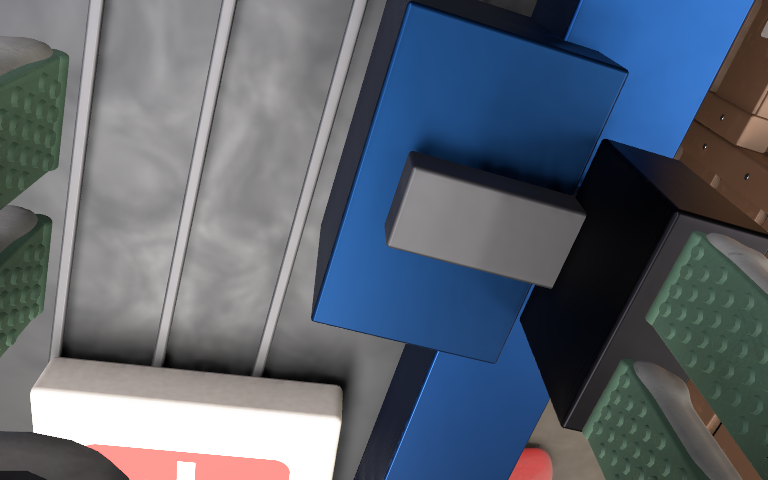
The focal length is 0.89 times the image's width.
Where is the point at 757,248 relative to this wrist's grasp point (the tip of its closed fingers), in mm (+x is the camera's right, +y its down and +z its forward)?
(135, -3, 112)

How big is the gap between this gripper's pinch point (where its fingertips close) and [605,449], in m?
0.06

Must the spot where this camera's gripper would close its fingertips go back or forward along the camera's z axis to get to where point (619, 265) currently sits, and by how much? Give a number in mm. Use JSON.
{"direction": "forward", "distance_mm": 132}

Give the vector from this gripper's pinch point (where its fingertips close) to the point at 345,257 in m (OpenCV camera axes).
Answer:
(-0.015, 0.003, 0.198)

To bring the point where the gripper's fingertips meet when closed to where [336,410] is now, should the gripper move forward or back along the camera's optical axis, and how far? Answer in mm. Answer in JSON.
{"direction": "forward", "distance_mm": 331}

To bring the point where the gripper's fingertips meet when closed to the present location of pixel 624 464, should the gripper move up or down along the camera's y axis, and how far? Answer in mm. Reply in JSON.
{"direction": "down", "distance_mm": 37}

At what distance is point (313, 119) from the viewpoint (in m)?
0.41

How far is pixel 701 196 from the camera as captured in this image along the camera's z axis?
0.26 metres

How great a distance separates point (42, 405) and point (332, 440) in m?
0.19

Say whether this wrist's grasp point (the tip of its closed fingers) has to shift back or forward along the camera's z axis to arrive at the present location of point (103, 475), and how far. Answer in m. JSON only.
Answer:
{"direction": "back", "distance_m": 0.088}

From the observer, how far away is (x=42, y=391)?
1.427 ft

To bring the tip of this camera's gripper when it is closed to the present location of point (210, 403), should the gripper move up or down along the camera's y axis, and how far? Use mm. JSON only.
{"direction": "down", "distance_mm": 101}

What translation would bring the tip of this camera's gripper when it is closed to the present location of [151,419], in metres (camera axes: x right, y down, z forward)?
(-0.147, 0.111, 0.316)

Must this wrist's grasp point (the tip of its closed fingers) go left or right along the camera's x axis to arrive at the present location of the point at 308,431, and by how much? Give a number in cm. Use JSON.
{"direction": "left", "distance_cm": 4.6}

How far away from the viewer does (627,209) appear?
0.27 meters

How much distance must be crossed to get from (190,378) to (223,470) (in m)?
0.07

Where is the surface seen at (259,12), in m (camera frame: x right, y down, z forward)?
(-0.069, -0.126, 0.380)

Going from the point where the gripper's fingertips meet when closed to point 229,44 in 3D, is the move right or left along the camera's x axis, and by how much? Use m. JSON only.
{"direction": "left", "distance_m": 0.083}

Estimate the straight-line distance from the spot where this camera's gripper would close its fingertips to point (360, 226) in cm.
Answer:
19.1

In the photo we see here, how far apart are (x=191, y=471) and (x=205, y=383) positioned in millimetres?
61
